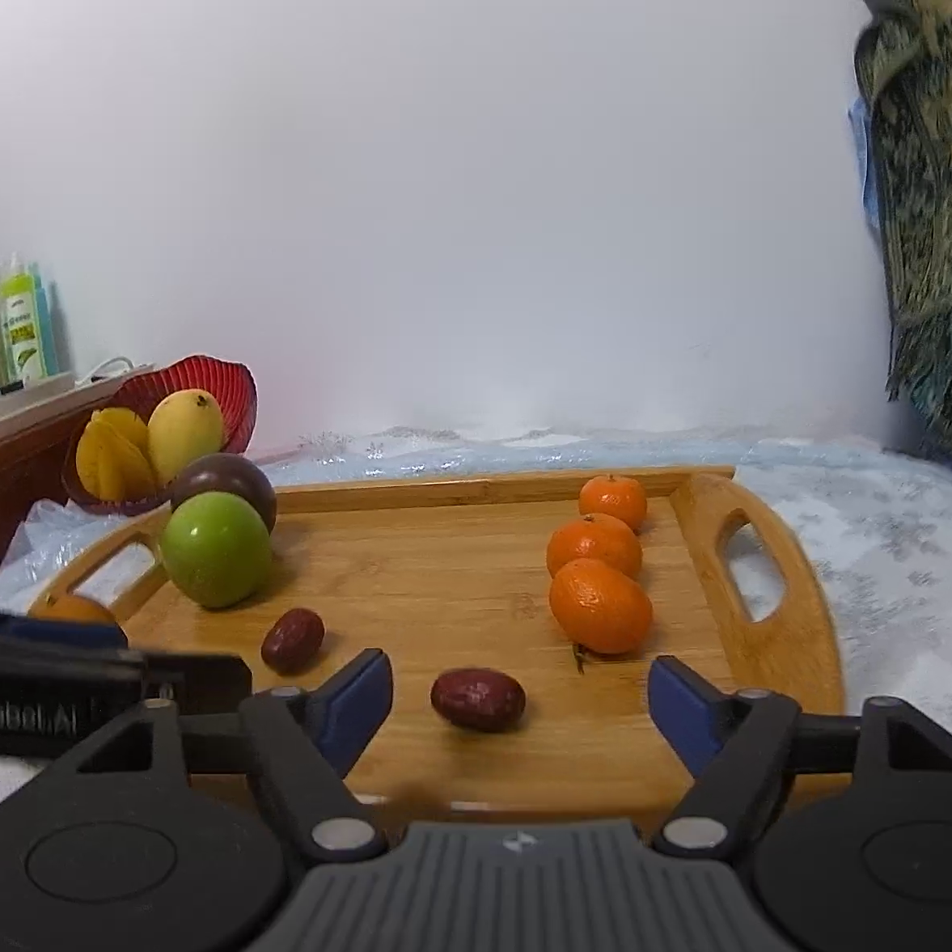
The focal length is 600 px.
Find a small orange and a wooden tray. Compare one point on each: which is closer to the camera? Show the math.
Small orange: at (602, 611), depth ≈ 21.8 cm
Wooden tray: at (432, 574), depth ≈ 30.8 cm
Comparison: 21.8 < 30.8
Closer to the camera: small orange
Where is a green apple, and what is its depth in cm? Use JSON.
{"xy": [216, 552], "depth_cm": 26.6}
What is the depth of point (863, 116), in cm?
49.0
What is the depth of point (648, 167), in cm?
57.8
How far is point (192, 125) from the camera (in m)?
0.574
